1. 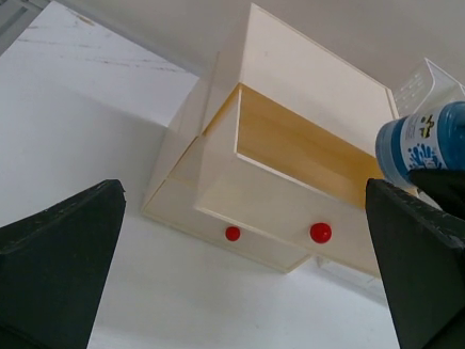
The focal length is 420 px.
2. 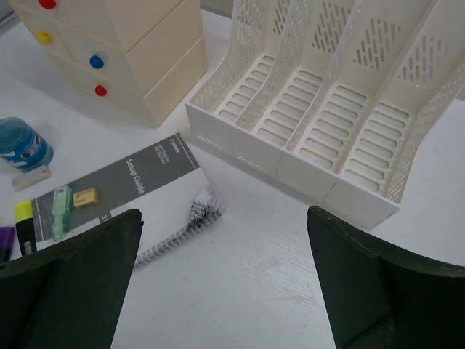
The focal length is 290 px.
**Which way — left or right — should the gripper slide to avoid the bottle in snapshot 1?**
left

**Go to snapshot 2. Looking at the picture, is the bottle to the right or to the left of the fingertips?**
left

